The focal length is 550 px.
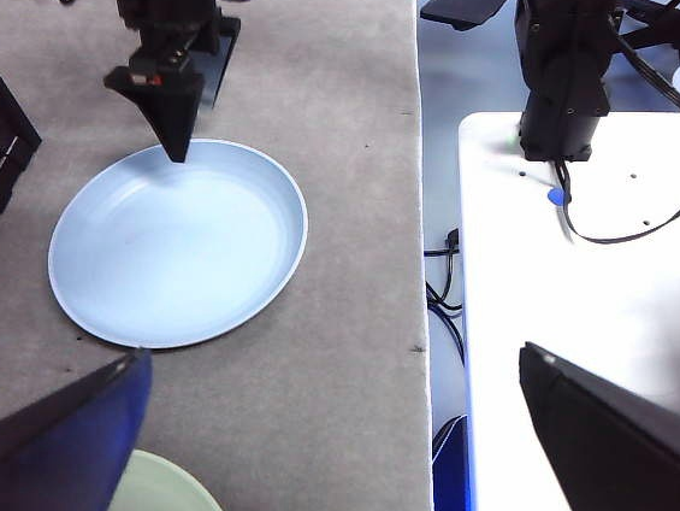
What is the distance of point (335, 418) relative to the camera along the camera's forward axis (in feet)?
1.211

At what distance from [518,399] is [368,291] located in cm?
13.1

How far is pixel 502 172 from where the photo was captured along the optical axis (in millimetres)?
488

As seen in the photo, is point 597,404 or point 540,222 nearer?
point 597,404

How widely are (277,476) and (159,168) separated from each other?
28.7 cm

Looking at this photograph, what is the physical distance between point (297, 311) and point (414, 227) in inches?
4.80

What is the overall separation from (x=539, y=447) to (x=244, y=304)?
229 millimetres

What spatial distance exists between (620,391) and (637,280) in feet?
1.206

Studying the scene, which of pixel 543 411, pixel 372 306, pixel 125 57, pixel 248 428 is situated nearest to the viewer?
pixel 543 411

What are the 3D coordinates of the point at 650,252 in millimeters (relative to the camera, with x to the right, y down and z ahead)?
(247, -2, 440)

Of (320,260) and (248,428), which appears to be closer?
(248,428)

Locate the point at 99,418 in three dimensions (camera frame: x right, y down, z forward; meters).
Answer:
(-0.046, 0.031, 0.105)

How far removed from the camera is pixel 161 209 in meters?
0.475

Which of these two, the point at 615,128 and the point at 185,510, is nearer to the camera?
the point at 185,510

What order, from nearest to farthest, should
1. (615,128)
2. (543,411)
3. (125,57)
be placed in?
1. (543,411)
2. (615,128)
3. (125,57)

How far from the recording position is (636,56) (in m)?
0.403

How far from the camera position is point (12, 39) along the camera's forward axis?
62.4 cm

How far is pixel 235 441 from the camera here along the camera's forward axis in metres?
0.363

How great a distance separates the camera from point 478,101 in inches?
65.74

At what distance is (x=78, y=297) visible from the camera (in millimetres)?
413

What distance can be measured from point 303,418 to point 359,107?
31.0 cm

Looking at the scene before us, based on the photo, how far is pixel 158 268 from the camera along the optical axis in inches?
17.35

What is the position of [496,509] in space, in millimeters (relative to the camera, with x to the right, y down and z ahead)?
(97, 158, 343)
